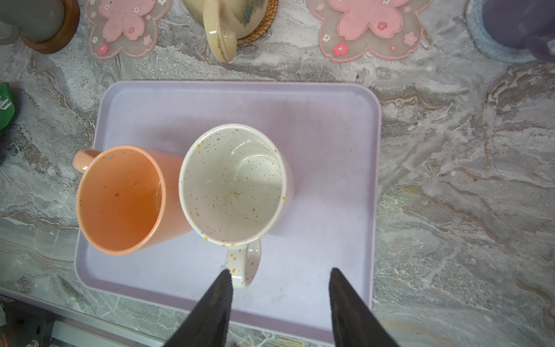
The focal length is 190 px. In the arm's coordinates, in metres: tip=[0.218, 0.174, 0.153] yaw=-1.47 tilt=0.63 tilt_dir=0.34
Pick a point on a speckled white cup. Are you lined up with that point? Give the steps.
Speckled white cup: pixel (236, 177)
Where the gripper would land if lowered vertically: (298, 234)
Gap right in the image ≈ -0.077 m
Gap up in the image ≈ 0.063 m
Image right, in the arm's axes = (cos(yaw), sin(yaw)) = (cos(-1.47), sin(-1.47)) = (0.101, -0.995)
Image up, in the arm's axes = (-sin(yaw), cos(yaw)) = (0.995, 0.101)
Move = gap right × image right + gap up × image up = -0.077 × (0.101, -0.995) + 0.063 × (0.995, 0.101) = (0.055, 0.083) m
New position = tip + move = (0.218, 0.174) + (0.055, 0.083) = (0.273, 0.257) m
Length of the move = √(0.055² + 0.083²) = 0.100 m
Lined up (within 0.02 m)? 0.100 ≥ 0.02, so no
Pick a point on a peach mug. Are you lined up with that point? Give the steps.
Peach mug: pixel (130, 212)
Where the gripper would land if lowered vertically: (298, 234)
Gap right in the image ≈ -0.183 m
Gap up in the image ≈ 0.022 m
Image right, in the arm's axes = (cos(yaw), sin(yaw)) = (cos(-1.47), sin(-1.47)) = (0.101, -0.995)
Image up, in the arm's axes = (-sin(yaw), cos(yaw)) = (0.995, 0.101)
Move = gap right × image right + gap up × image up = -0.183 × (0.101, -0.995) + 0.022 × (0.995, 0.101) = (0.003, 0.184) m
New position = tip + move = (0.218, 0.174) + (0.003, 0.184) = (0.221, 0.358) m
Length of the move = √(0.003² + 0.184²) = 0.184 m
Lined up (within 0.02 m)? 0.184 ≥ 0.02, so no
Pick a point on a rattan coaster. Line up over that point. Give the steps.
Rattan coaster: pixel (249, 40)
Where the gripper would land if lowered vertically: (298, 234)
Gap right in the image ≈ -0.065 m
Gap up in the image ≈ 0.237 m
Image right, in the arm's axes = (cos(yaw), sin(yaw)) = (cos(-1.47), sin(-1.47)) = (0.101, -0.995)
Image up, in the arm's axes = (-sin(yaw), cos(yaw)) = (0.995, 0.101)
Move = gap right × image right + gap up × image up = -0.065 × (0.101, -0.995) + 0.237 × (0.995, 0.101) = (0.229, 0.089) m
New position = tip + move = (0.218, 0.174) + (0.229, 0.089) = (0.447, 0.263) m
Length of the move = √(0.229² + 0.089²) = 0.246 m
Already lined up (within 0.02 m)? 0.246 ≥ 0.02, so no
